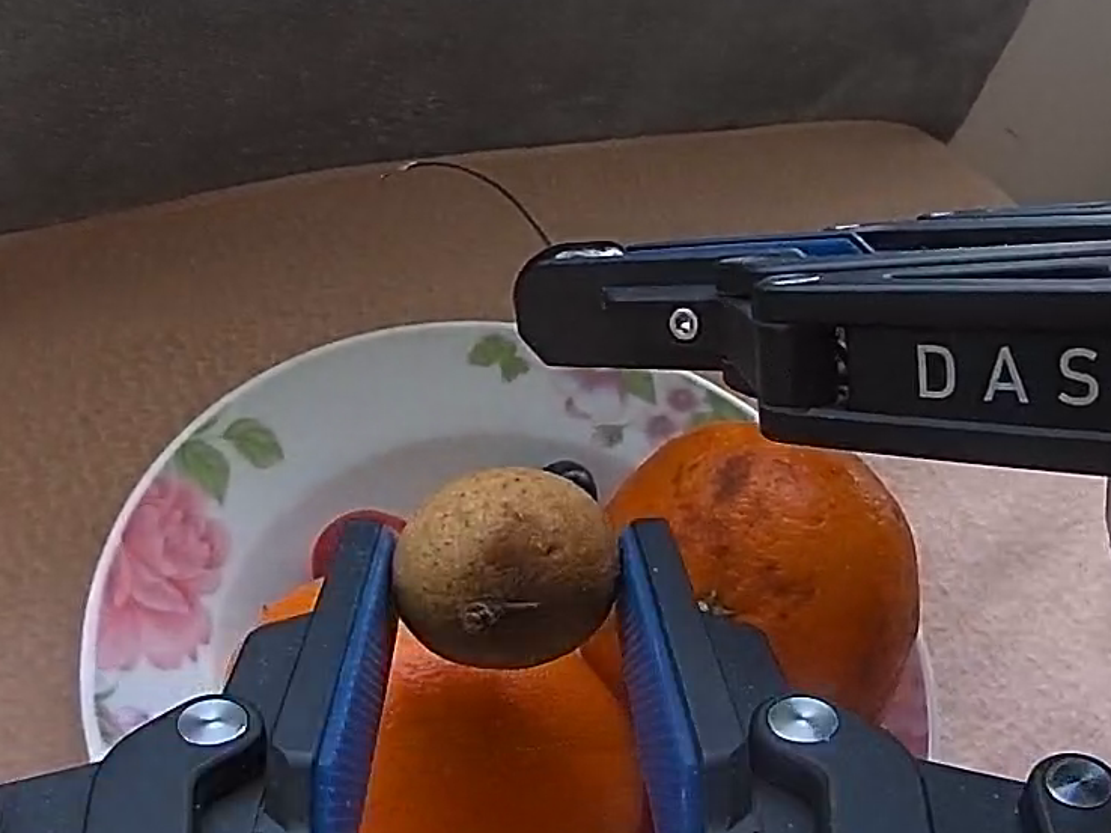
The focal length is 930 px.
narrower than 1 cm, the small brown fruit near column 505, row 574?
No
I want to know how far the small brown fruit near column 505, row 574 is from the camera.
104 mm
